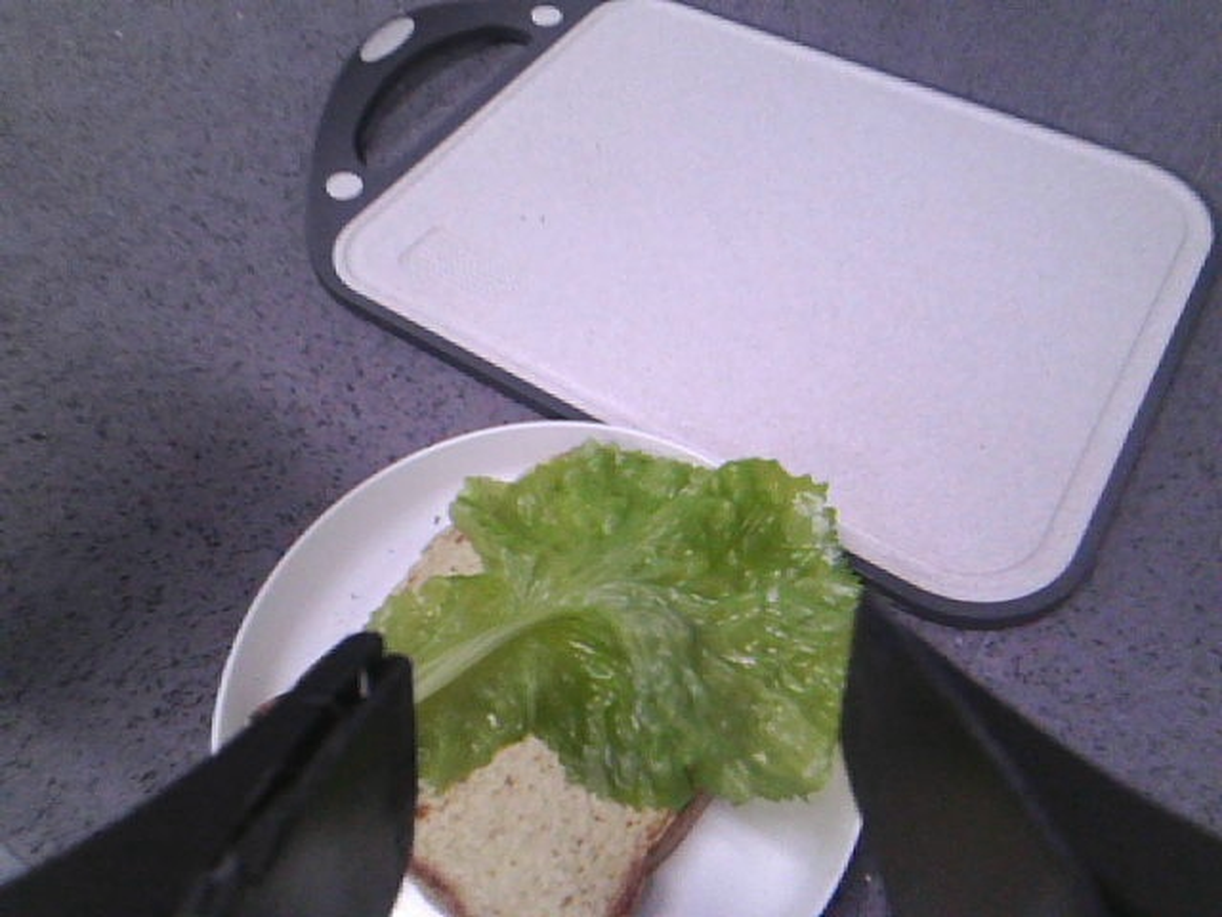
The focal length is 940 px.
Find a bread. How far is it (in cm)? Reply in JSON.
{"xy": [516, 841], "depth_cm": 24.3}
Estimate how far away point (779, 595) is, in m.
0.253
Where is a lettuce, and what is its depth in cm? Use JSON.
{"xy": [655, 616], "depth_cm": 25.0}
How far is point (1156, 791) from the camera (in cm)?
26.9
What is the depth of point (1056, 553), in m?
0.305
